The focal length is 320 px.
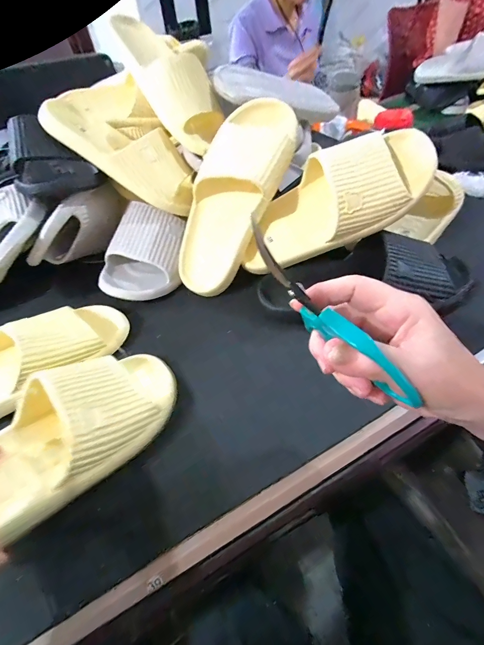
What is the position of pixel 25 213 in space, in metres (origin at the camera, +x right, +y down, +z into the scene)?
(-0.273, -0.138, 0.411)

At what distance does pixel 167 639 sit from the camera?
0.551 metres

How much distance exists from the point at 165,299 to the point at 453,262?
39.4 cm

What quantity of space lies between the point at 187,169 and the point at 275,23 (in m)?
1.039

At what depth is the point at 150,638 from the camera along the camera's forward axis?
1.796 ft

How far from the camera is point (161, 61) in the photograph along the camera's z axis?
1.442 ft

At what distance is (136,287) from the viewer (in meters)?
0.458

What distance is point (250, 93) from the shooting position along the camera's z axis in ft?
1.569

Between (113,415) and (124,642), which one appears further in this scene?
(124,642)

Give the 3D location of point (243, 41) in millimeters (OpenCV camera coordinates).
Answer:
(4, -976, 1128)

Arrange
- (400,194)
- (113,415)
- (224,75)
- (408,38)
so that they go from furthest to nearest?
(408,38), (224,75), (400,194), (113,415)

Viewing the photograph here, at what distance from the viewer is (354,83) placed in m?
0.734

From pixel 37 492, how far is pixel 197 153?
17.46 inches

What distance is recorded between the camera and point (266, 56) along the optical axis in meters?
1.167

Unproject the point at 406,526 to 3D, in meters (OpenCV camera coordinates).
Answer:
(0.196, 0.243, 0.386)

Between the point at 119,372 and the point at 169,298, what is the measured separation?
162mm

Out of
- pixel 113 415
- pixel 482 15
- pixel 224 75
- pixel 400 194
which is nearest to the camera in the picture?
pixel 113 415

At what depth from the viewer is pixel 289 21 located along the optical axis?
1.128 m

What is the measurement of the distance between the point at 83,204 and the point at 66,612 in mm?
443

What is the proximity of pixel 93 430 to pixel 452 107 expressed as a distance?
4.965 feet

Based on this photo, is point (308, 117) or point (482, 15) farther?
point (482, 15)

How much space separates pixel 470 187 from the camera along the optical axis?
30.06 inches

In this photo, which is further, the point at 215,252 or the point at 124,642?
the point at 124,642
